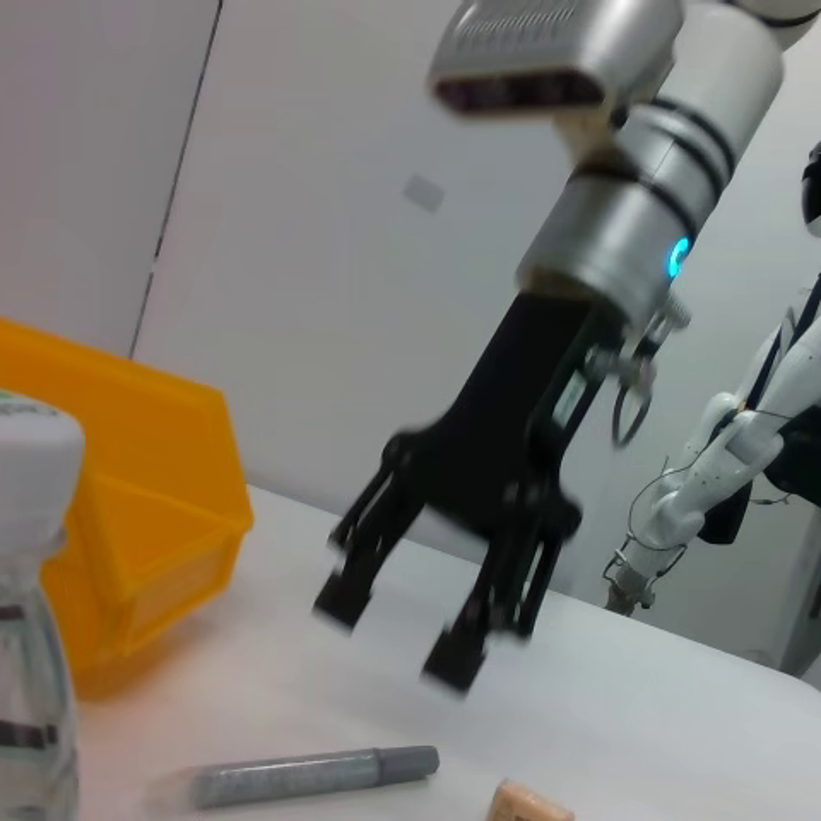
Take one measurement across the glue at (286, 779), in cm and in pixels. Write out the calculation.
True size ≈ 12.3 cm
Edges: (148, 795), (438, 762)
Size in the image = √((438 - 148)² + (795 - 762)²) = 292 px
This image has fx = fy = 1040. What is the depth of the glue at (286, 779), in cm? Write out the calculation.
Depth = focal length × true size / size in the image = 1040 × 12.3 / 292 = 43.8 cm
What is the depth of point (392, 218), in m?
0.81
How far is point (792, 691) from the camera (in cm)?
73.6
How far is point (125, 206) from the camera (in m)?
0.78
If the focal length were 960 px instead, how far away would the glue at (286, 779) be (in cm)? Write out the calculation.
Depth = focal length × true size / size in the image = 960 × 12.3 / 292 = 40.4 cm
